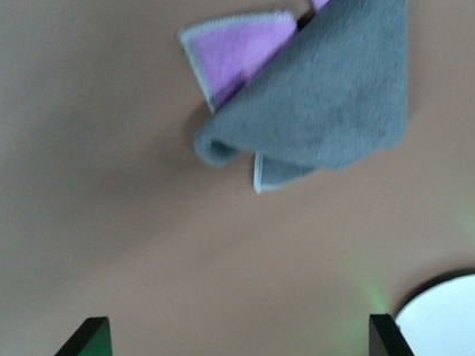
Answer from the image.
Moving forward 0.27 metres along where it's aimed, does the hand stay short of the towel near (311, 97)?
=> No.
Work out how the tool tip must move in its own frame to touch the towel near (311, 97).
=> Move 3.7 centimetres to the right, 8.6 centimetres up and 11.9 centimetres forward.
